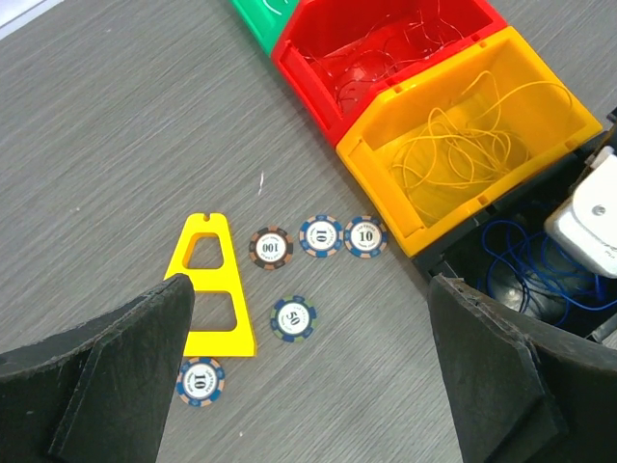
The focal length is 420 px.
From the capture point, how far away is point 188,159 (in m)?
0.42

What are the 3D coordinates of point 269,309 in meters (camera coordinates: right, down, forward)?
(-0.034, 0.068, 0.368)

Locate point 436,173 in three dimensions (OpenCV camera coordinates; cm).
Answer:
(12.3, -5.6, 39.6)

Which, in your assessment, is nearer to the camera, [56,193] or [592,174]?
[592,174]

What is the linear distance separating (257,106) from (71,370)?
0.39 m

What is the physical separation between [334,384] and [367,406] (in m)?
0.03

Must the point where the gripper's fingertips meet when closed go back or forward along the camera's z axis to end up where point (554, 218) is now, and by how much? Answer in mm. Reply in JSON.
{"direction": "forward", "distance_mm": 59}

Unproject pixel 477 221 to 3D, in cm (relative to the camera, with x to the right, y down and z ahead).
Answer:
(12.5, -0.7, 30.2)

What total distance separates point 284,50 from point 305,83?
0.04m

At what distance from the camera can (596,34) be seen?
0.44 metres

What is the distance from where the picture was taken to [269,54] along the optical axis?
16.26 inches

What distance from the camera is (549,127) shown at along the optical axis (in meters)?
0.35

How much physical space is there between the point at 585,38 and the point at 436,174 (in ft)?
0.80

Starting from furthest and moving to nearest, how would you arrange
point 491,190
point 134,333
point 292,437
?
point 292,437, point 491,190, point 134,333

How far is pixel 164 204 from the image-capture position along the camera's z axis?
0.40m

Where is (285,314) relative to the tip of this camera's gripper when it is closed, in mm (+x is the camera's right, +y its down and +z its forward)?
(-22, 54, 214)

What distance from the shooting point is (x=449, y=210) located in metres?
0.38

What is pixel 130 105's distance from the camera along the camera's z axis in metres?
0.44

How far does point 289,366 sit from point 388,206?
15.8 centimetres

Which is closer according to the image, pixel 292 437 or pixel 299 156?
pixel 292 437

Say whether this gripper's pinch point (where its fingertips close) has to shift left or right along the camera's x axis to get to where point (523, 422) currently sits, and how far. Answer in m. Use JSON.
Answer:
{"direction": "right", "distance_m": 0.041}

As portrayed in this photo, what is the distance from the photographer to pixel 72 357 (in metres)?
0.08

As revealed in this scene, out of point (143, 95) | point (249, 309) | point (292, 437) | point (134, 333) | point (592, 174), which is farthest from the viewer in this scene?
point (143, 95)

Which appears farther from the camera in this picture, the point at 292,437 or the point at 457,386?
the point at 292,437

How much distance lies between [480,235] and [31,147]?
0.45 metres

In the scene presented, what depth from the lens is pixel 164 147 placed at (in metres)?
0.42

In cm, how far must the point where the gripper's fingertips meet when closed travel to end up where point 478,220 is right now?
19.9
